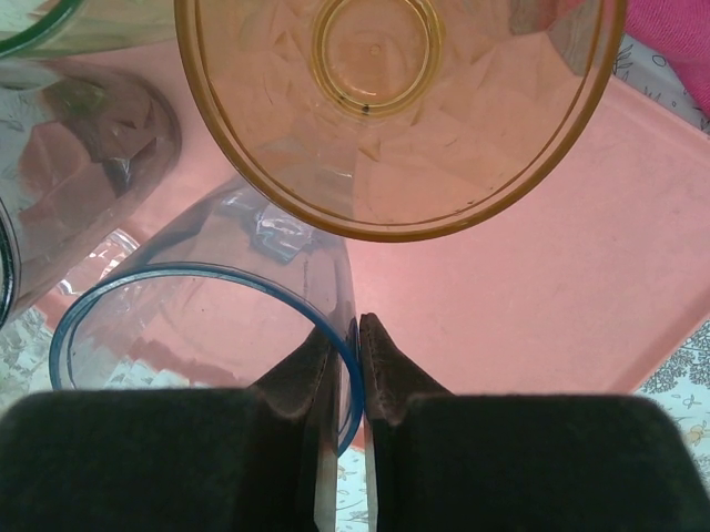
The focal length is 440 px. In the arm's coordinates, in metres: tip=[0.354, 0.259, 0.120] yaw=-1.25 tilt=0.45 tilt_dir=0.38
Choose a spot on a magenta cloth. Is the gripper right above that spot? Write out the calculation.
Magenta cloth: pixel (671, 27)
Going straight down, the gripper lands at: (359, 222)
Gap right in the image ~ 0.125 m
Gap up in the image ~ 0.096 m
Image right, in the arm's axes = (cos(yaw), sin(yaw)) = (cos(-1.25), sin(-1.25)) = (0.315, -0.949)
Image up, in the arm's axes = (-sin(yaw), cos(yaw)) = (0.949, 0.315)
Move = gap right * image right + gap up * image up = 0.125 * (0.315, -0.949) + 0.096 * (0.949, 0.315) = (0.130, -0.088) m
New position = tip + move = (0.354, 0.259) + (0.130, -0.088) = (0.484, 0.171) m
Length of the move = sqrt(0.130**2 + (-0.088)**2) = 0.157 m
Lined up (within 0.02 m)? 0.157 >= 0.02, so no
